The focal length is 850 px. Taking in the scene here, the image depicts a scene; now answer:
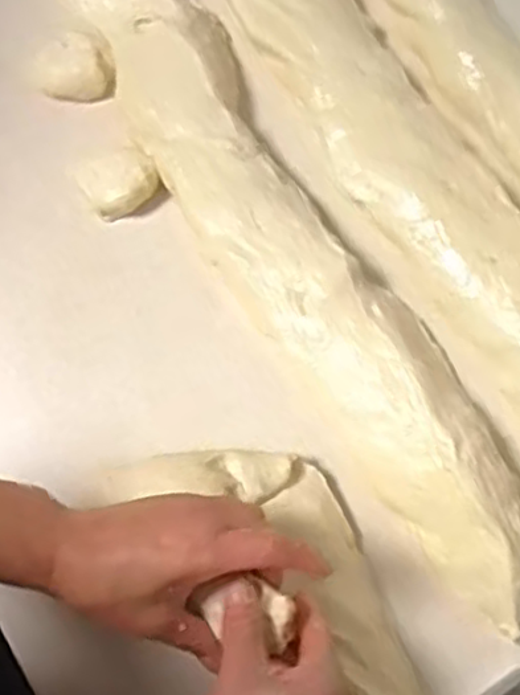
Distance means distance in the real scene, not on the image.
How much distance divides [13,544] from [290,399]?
0.826 feet

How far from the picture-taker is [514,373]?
0.600m

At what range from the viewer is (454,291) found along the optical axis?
62.2cm

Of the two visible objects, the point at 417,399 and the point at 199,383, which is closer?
the point at 417,399

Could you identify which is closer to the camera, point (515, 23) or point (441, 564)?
point (441, 564)

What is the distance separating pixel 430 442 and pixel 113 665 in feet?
0.895

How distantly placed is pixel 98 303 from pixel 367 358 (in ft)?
0.685

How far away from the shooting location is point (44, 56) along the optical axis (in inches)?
28.60

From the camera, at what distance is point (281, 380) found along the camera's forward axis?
62.7 cm

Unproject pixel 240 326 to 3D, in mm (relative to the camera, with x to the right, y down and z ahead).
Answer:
(-15, -16, 646)

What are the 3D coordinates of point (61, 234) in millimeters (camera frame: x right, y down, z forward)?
(-153, -86, 671)

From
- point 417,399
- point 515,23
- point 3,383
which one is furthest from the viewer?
point 515,23

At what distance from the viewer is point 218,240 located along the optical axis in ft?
2.047

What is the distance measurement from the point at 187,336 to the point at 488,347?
0.225m

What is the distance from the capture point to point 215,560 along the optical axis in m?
0.439

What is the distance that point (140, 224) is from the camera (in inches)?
26.70

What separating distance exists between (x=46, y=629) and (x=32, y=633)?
0.010 metres

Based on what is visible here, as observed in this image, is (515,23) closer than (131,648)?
No

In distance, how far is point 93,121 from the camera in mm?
708

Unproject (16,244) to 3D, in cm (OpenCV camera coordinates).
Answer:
(-18.6, -7.8, 66.7)

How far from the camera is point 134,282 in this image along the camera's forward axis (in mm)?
658

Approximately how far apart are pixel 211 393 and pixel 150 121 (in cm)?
21.9

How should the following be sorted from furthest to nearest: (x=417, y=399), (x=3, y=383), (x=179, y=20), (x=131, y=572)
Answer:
(x=179, y=20) > (x=3, y=383) > (x=417, y=399) > (x=131, y=572)
